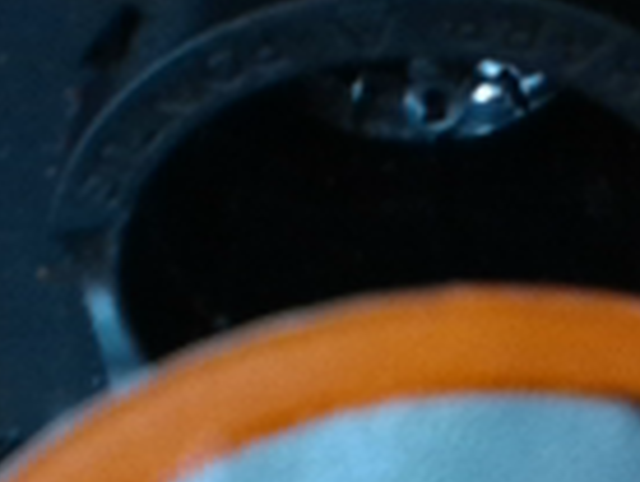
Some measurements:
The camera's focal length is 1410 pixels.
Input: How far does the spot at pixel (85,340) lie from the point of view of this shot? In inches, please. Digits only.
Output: 5.2
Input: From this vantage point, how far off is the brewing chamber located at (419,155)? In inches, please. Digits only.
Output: 5.9
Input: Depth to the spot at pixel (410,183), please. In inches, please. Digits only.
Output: 5.9
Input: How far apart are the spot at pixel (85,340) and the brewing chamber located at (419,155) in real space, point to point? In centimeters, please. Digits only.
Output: 4.2
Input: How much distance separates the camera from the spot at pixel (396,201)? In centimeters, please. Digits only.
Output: 14.9
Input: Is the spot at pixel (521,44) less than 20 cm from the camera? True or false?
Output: true
